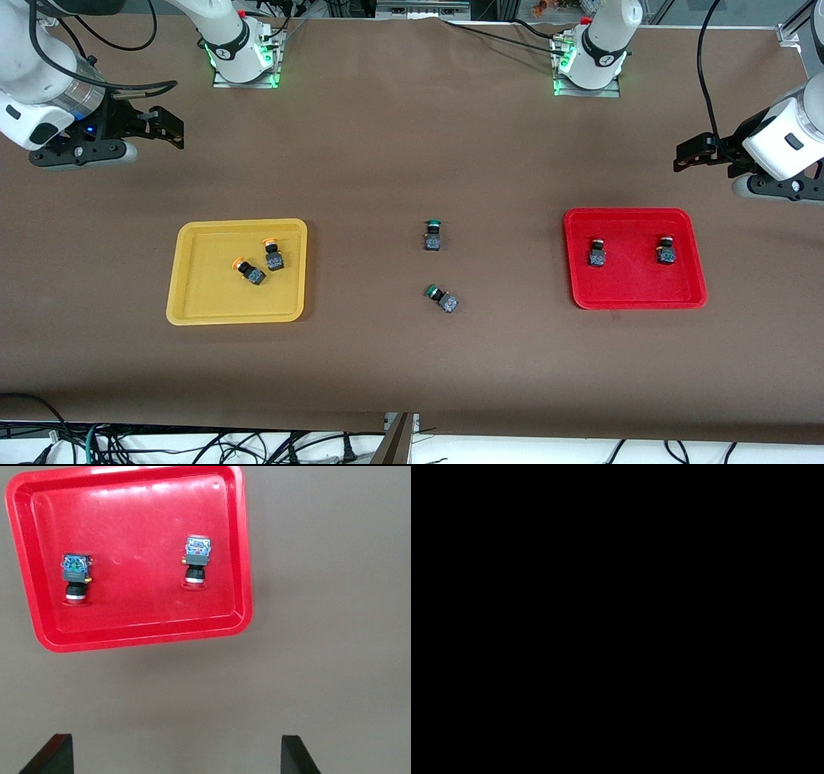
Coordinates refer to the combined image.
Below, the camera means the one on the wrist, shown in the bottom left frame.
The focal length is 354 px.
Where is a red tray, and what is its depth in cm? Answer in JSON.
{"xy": [134, 610], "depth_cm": 55.5}
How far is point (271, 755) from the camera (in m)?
0.63
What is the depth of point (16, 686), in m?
0.58
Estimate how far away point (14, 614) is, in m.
0.55
